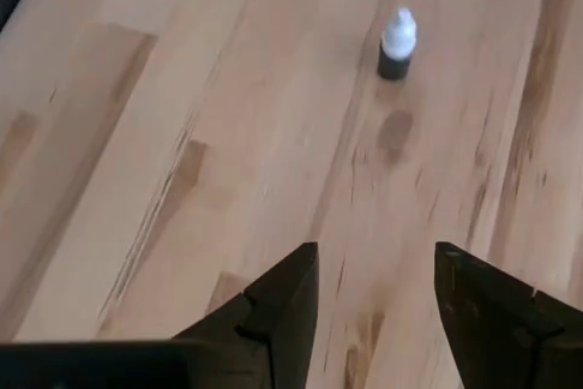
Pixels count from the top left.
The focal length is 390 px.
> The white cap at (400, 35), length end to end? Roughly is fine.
1 in
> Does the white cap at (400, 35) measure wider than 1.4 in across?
no
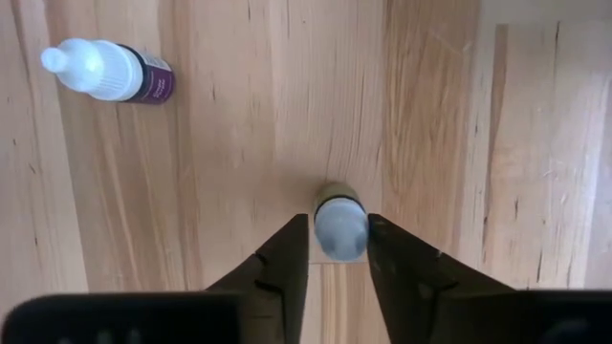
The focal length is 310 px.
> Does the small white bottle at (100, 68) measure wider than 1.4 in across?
no
